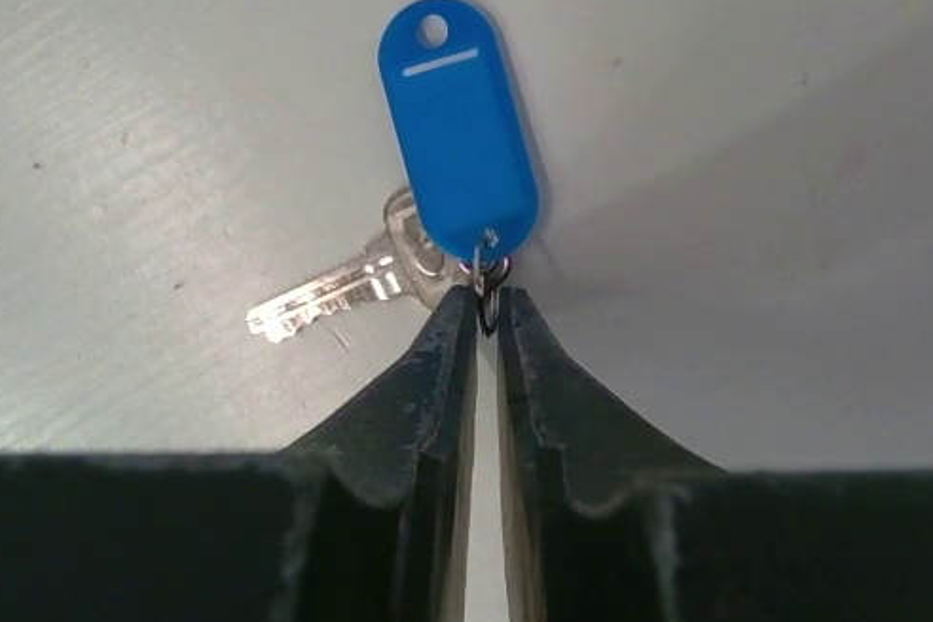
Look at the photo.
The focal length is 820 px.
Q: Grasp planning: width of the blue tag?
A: Measured across, the blue tag comes to 22 millimetres.
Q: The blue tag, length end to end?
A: In the real world, the longest dimension of the blue tag is about 49 millimetres.
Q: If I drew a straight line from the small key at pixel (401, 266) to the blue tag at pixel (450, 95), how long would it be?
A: distance from the small key at pixel (401, 266) to the blue tag at pixel (450, 95) is roughly 34 millimetres
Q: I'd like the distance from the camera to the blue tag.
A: Seen from the camera, the blue tag lies at a depth of 149 millimetres.
